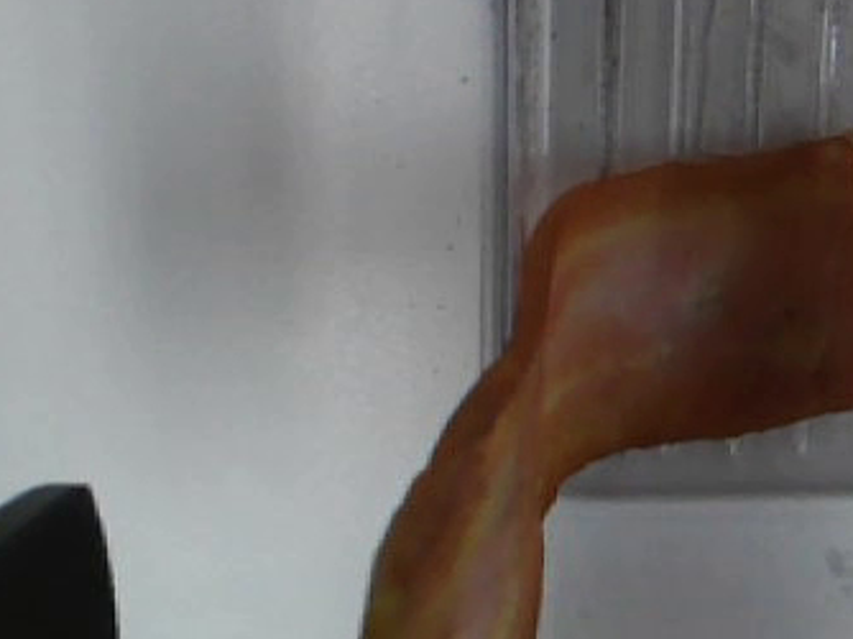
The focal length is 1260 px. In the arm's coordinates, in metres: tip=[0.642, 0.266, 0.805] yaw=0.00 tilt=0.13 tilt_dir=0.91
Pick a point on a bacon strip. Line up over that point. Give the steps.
Bacon strip: at (644, 343)
Going straight down, the gripper lands at: (573, 353)
Error right in the image ≈ 0.012 m
Error up in the image ≈ -0.001 m
Image right, in the arm's axes = (cos(yaw), sin(yaw)) = (cos(0.00), sin(0.00)) = (1.000, 0.000)
Image up, in the arm's axes = (-sin(yaw), cos(yaw)) = (0.000, 1.000)
Move = error right × image right + error up × image up = 0.012 × (1.000, 0.000) + (-0.001) × (0.000, 1.000) = (0.012, -0.001) m
New position = tip + move = (0.642, 0.266) + (0.012, -0.001) = (0.654, 0.265) m
Distance to move = √(0.012² + (-0.001)²) = 0.012 m
Lined up to begin with (within 0.02 m)? 0.012 < 0.02, so yes
